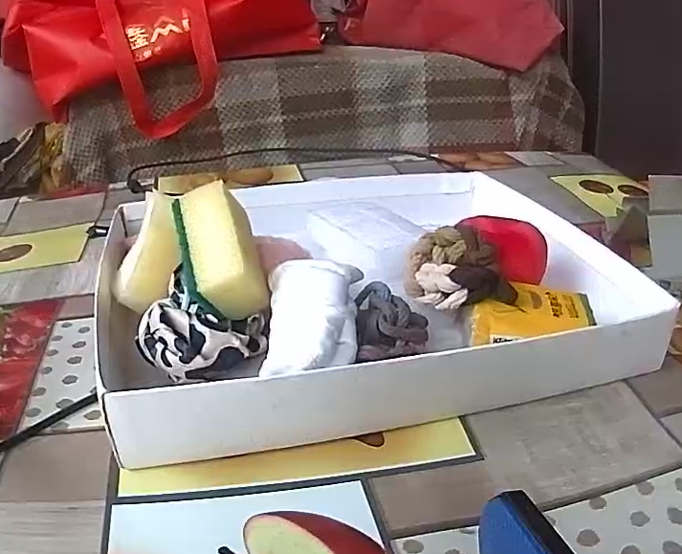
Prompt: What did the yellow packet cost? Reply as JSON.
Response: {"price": null, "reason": "The photo doesn't show what the packet cost."}

Prompt: What is the true 3D distance from the white cloth @ (x=315, y=315) to the red plush @ (x=512, y=246)? Round it. Use a full sentence.
Response: The actual distance between the white cloth @ (x=315, y=315) and the red plush @ (x=512, y=246) is close to 14 cm.

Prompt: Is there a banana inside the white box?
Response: No, there is no banana in the box.

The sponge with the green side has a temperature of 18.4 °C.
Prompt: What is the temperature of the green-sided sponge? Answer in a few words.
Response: It is 18.4 °C.

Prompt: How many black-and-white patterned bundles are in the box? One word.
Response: One

